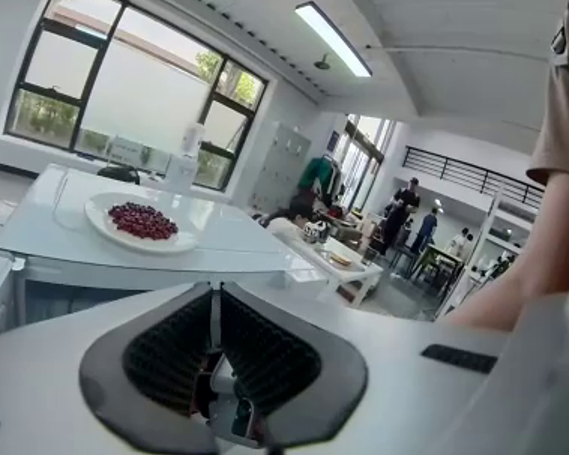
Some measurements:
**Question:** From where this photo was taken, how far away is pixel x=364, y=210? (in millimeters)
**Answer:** 6453

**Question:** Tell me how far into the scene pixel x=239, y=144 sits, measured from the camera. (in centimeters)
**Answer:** 381.0

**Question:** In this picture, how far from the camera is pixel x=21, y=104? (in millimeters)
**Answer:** 1252

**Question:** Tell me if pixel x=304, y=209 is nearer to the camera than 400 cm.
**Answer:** Yes.

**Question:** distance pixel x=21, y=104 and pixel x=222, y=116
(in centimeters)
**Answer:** 299.3

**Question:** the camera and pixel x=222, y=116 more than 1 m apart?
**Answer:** Yes.

